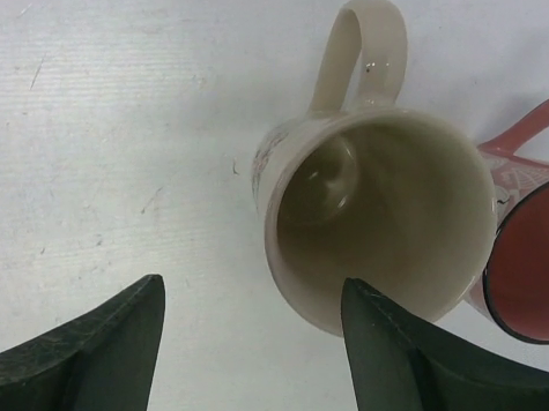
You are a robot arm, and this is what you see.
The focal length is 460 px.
Right or left: which direction should I push the cream mug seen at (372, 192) to close its gap with the photo's centre line?
(A) right
(B) left
-> B
Starting from the centre of the picture, which direction leads toward the cream mug, right or left?
(A) left
(B) right
-> B
